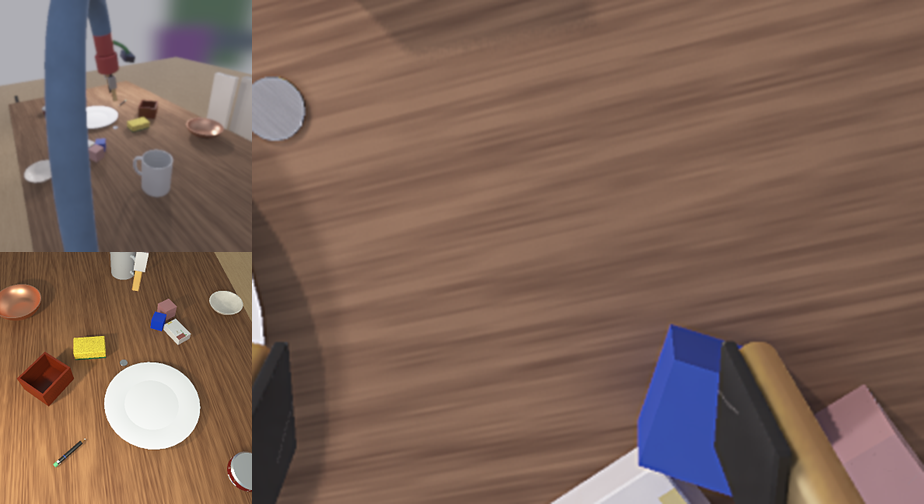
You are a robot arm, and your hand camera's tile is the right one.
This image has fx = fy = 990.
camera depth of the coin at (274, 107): 0.344 m.
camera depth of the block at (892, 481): 0.319 m.
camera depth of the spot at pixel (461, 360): 0.364 m.
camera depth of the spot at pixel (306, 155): 0.349 m.
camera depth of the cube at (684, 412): 0.323 m.
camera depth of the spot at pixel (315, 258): 0.358 m.
